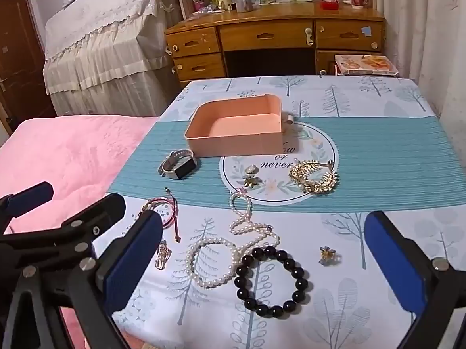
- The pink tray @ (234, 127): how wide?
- 18.6 cm
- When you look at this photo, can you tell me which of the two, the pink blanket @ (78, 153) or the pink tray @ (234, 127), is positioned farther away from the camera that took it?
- The pink blanket
